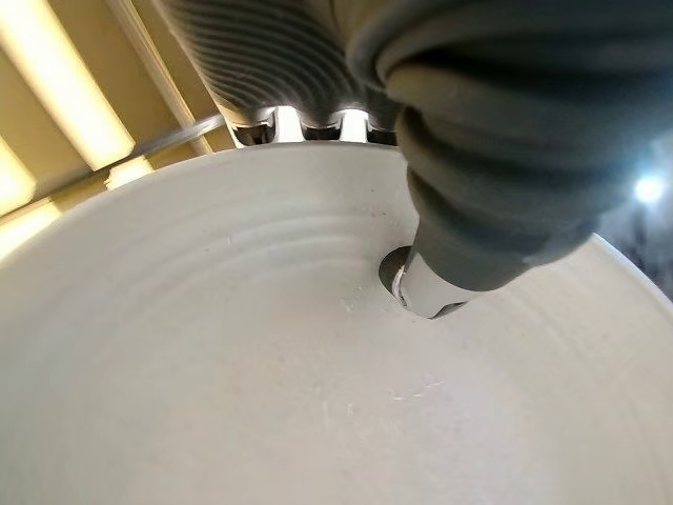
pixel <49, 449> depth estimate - 9.3 centimeters.
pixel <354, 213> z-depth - 11.6 centimeters.
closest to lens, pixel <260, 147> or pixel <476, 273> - Pixel <476, 273>.
